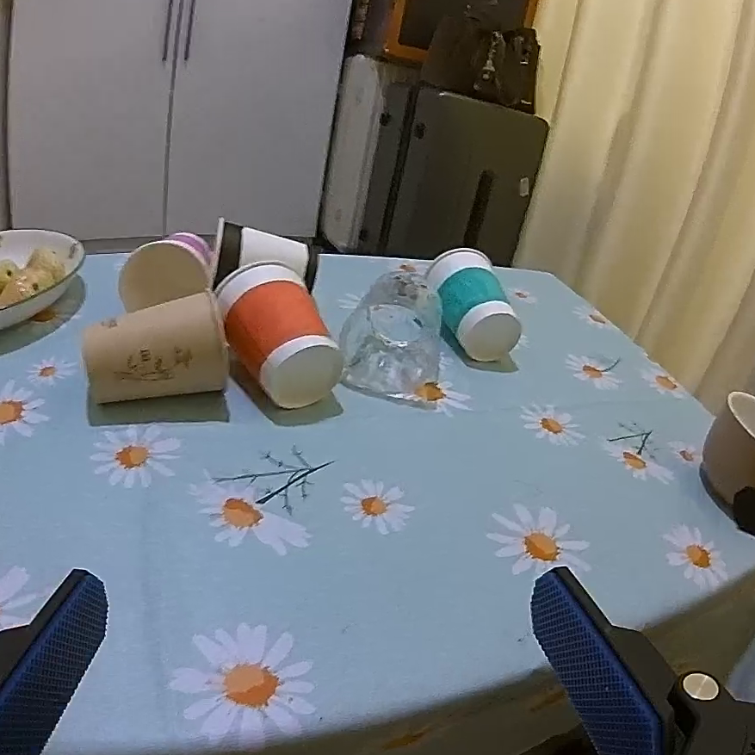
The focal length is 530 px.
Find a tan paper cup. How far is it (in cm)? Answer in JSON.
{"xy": [159, 350], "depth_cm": 31.3}
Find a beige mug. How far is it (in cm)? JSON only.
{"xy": [748, 451], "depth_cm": 31.2}
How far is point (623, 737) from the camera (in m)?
0.066
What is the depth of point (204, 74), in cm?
130.1
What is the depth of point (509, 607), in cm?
25.8
